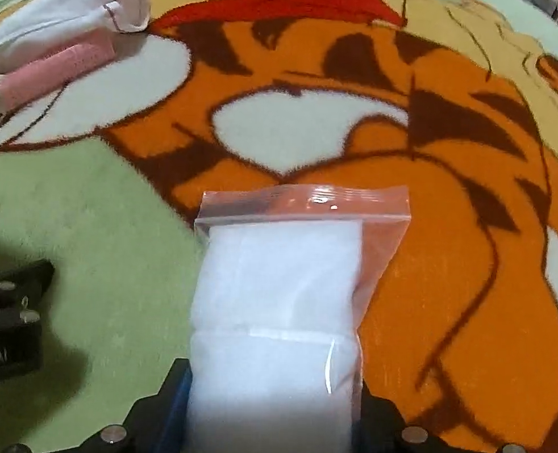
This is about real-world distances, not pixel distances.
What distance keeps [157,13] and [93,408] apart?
0.908ft

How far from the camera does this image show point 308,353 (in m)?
0.090

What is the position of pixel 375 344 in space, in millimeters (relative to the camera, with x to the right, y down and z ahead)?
(38, 45, 126)

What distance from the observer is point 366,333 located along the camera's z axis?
128 mm

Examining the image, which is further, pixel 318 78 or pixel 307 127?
pixel 318 78

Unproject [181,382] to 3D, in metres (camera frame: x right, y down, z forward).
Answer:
(-0.027, 0.043, 0.089)

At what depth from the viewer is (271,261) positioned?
11.0 cm

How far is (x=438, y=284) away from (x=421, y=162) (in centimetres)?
7.0

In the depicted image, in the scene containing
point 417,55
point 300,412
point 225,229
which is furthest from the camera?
point 417,55

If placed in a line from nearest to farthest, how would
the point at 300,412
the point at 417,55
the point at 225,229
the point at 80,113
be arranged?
the point at 300,412, the point at 225,229, the point at 80,113, the point at 417,55

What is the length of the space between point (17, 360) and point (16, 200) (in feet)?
0.319

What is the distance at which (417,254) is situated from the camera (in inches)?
5.87

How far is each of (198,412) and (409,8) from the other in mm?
410

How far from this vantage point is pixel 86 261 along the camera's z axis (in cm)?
13.1

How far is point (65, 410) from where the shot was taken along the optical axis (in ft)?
0.324

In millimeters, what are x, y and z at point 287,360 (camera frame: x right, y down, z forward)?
(2, 36, 89)

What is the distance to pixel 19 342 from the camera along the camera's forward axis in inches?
3.26

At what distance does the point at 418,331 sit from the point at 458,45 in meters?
0.300

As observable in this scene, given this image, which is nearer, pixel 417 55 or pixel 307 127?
pixel 307 127

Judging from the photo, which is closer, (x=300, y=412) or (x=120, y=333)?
(x=300, y=412)

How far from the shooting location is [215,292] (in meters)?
0.108

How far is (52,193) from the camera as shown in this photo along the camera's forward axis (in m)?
0.146

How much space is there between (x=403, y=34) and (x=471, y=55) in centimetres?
9.0
